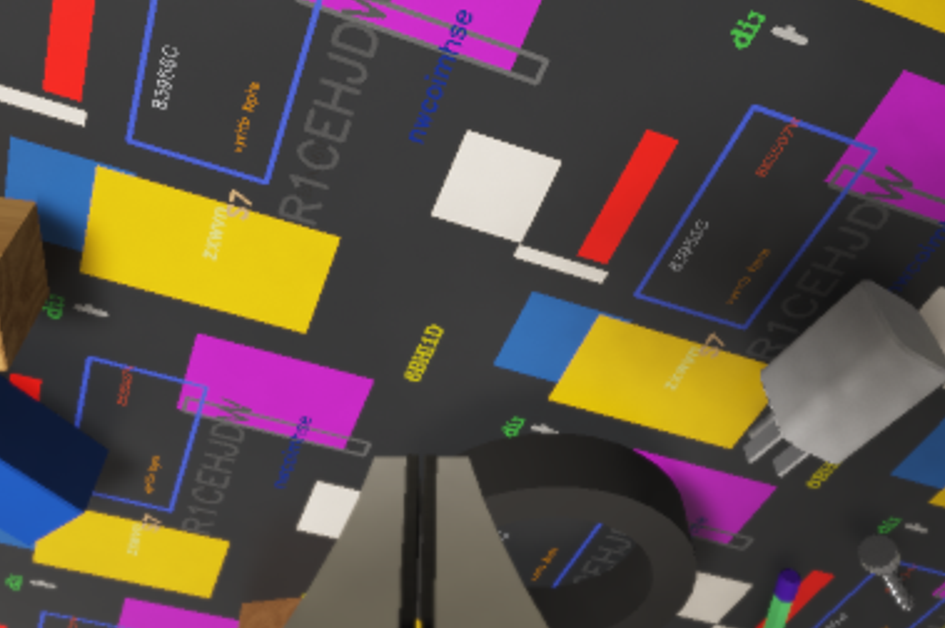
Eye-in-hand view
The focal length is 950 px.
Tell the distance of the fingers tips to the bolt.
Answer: approximately 28.6 centimeters
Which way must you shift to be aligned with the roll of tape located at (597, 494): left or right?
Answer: right
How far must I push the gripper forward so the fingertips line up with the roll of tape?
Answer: approximately 11.2 centimeters
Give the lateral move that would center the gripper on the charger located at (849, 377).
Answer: right: 11.9 centimeters
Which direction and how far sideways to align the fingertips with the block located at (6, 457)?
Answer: left: 13.7 centimeters
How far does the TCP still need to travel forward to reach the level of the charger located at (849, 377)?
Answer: approximately 10.6 centimeters
